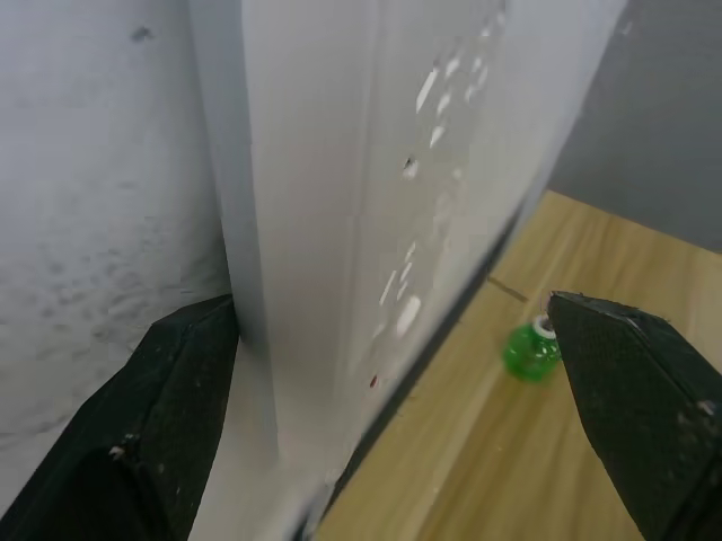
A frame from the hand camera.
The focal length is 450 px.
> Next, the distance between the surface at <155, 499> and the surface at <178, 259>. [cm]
4.2
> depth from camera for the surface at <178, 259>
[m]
0.085
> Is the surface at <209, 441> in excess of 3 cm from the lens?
yes
